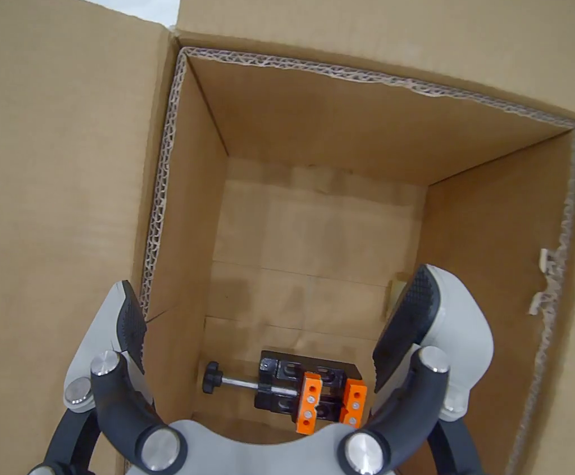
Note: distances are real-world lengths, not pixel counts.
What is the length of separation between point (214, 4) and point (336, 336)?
0.30 metres

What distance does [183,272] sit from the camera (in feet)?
0.65

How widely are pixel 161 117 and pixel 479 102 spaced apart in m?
0.17

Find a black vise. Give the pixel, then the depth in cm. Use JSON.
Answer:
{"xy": [309, 392], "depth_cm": 24.9}

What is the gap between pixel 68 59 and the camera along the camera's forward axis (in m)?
0.12

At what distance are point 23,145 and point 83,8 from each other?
0.07 metres

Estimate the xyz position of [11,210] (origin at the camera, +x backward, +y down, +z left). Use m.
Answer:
(-0.119, -0.013, 0.135)

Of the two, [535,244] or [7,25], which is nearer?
[7,25]

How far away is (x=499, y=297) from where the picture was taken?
7.67 inches

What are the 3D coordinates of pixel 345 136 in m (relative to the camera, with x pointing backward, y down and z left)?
(-0.216, -0.075, -0.045)

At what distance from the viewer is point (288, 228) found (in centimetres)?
29.8

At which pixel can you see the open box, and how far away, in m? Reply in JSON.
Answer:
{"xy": [304, 120], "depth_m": 0.199}

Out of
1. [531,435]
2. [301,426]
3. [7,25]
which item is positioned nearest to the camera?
[7,25]

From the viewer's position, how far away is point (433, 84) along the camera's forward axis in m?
0.15

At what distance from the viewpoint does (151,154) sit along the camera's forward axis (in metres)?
0.14

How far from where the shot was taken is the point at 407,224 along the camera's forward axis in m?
0.31

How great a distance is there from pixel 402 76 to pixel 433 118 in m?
0.04

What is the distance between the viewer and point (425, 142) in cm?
20.5

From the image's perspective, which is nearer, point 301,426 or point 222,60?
point 222,60
